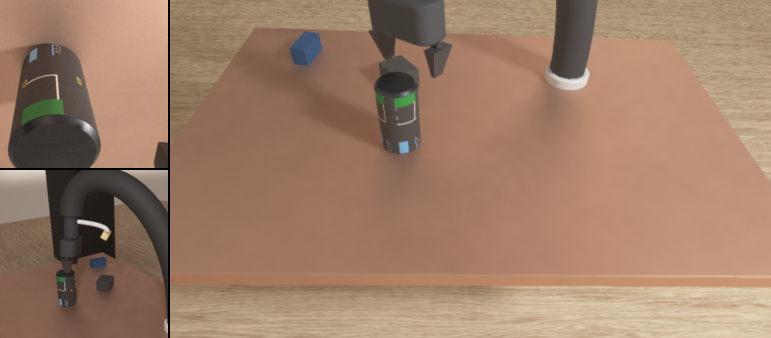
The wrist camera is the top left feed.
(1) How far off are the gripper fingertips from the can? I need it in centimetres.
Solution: 2.9 cm
